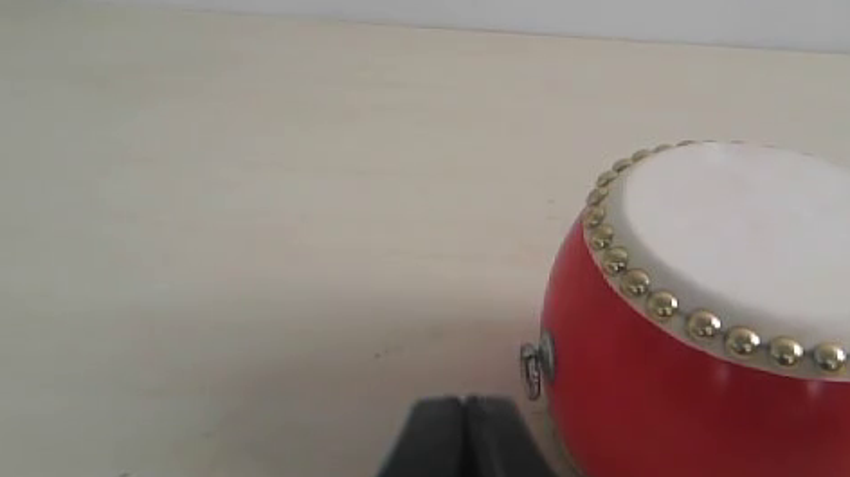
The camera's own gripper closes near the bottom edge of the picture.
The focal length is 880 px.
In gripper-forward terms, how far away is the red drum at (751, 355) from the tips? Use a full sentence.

The approach depth from the fingertips to the red drum at (751, 355) is about 10.7 centimetres.

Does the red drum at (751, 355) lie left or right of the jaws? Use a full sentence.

Measured against the claw, the red drum at (751, 355) lies right.

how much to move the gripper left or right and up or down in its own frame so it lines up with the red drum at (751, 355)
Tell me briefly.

Go 7.7 centimetres right and 4.3 centimetres down.

